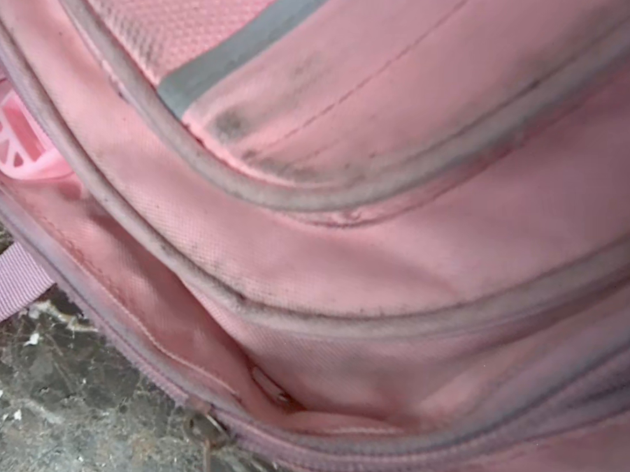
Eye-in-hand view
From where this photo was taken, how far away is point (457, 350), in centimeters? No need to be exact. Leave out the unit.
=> 11
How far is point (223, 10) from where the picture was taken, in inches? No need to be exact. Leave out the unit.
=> 4
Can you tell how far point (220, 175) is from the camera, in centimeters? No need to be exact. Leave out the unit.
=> 11
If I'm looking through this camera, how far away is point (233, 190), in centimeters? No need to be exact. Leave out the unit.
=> 11
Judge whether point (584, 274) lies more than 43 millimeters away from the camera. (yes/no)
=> yes
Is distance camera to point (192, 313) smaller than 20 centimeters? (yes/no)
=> yes
